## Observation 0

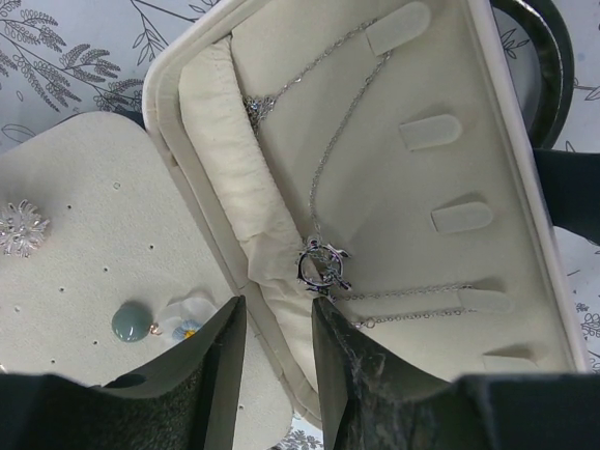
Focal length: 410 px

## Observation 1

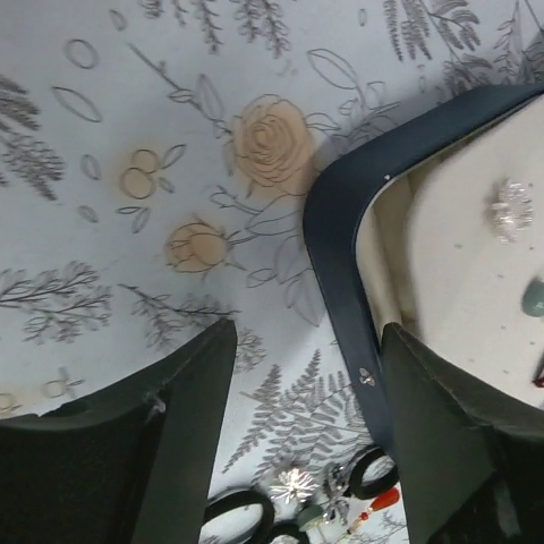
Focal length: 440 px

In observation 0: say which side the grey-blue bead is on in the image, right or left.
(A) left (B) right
A
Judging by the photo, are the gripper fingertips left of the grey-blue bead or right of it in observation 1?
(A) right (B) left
B
